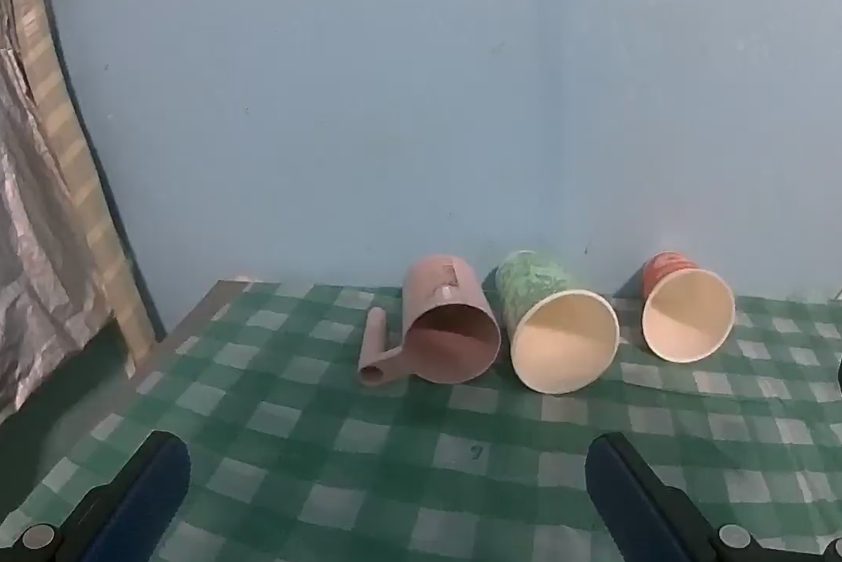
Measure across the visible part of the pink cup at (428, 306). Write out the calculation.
Physical size ≈ 10.5 cm
Edges: (428, 256), (429, 380)
Apparent size = √((429 - 428)² + (380 - 256)²) = 124 px
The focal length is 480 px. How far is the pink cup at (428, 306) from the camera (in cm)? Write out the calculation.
Depth = focal length · physical size / apparent size = 480 · 10.5 / 124 = 40.6 cm
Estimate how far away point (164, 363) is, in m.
0.401
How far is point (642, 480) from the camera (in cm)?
8.2
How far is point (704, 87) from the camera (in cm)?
34.6
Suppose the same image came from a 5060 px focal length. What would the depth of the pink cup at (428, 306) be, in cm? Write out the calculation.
Depth = focal length · physical size / apparent size = 5060 · 10.5 / 124 = 428.5 cm
